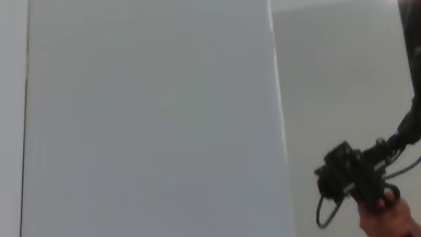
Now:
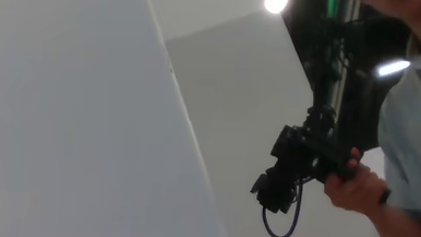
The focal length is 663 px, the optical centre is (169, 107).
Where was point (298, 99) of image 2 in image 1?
[397, 93]
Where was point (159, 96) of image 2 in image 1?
[258, 79]
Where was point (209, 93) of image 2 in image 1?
[308, 70]
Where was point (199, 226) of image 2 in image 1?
[270, 207]
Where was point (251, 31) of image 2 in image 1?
[364, 15]
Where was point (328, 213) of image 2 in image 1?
hidden
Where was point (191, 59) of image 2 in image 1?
[297, 33]
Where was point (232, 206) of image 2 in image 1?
[308, 184]
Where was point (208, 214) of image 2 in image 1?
[281, 198]
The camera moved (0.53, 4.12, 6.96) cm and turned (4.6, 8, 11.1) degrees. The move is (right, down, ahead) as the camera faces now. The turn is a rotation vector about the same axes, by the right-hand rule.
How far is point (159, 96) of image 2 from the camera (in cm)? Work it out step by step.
In image 1: (258, 79)
Lens distortion: small
With the camera's turn undone = (258, 79) rotated by (-4.6, -8, -11.1) degrees = (164, 124)
Parallax in y = 124 - 96 = 28 px
Pixels from centre = 124 - 107 = 17 px
Depth = (focal length * move down - pixels from centre * move ahead) / parallax = (663 * 4.12 - 17 * 6.96) / 28 = (2731.56 - 118.32) / 28 = 2613.24 / 28 = 93.3 cm
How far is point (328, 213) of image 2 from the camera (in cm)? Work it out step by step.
In image 1: hidden, so can't triangulate
Depth: about 185.3 cm
